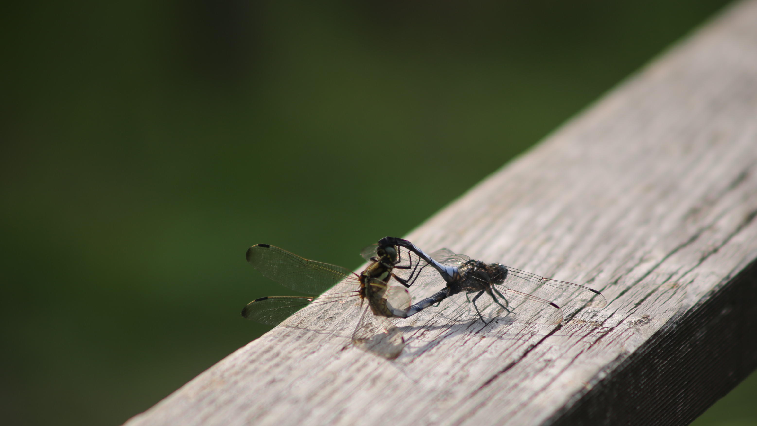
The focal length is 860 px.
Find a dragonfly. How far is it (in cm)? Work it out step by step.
Pixel: (495, 288)
Edge pixels: (378, 242), (603, 306)
Span in the image = √((603 - 378)² + (306 - 242)²) = 234 px
Real span ≈ 6.7 cm
Distance = focal length · real span / span in the image = 860 · 6.7 / 234 = 24.6 cm
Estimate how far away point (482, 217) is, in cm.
28.8
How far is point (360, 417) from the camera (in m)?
0.188
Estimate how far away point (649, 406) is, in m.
0.205
